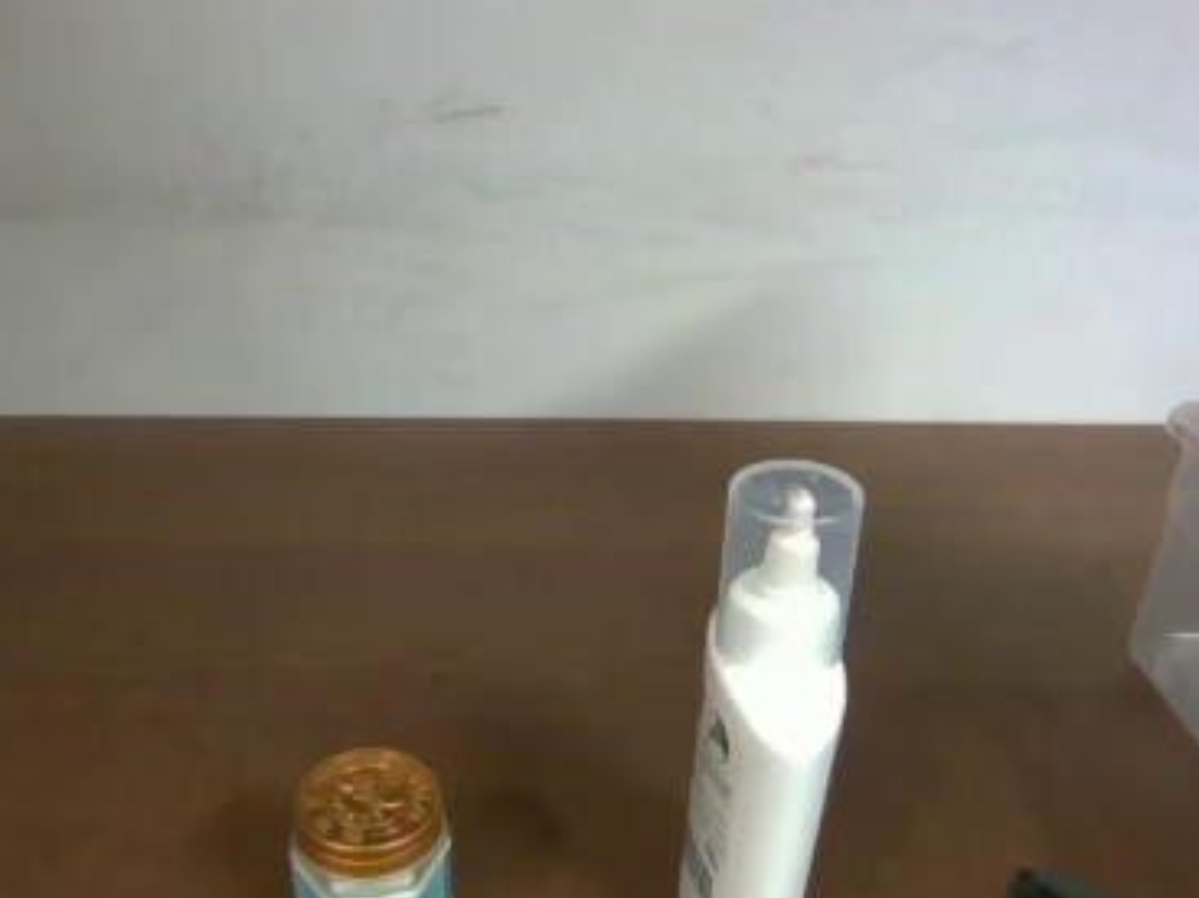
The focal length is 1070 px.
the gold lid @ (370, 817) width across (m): 0.038
